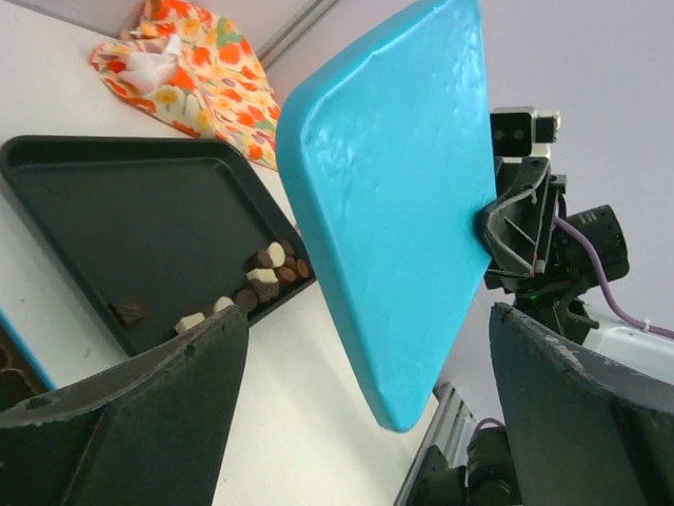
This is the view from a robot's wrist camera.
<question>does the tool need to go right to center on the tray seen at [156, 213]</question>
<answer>No</answer>
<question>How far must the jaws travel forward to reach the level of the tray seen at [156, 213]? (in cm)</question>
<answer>26.5 cm</answer>
